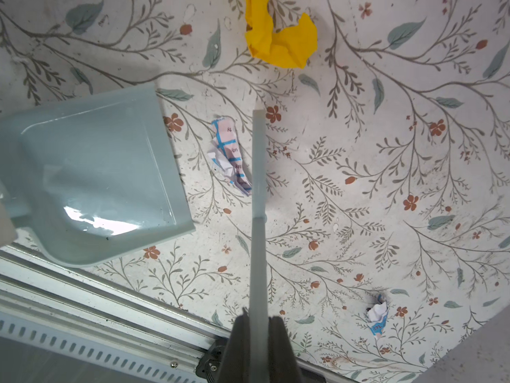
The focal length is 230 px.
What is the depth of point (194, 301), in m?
0.281
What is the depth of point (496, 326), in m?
0.390
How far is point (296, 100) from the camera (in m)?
0.203
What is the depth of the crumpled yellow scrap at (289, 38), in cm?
16.3
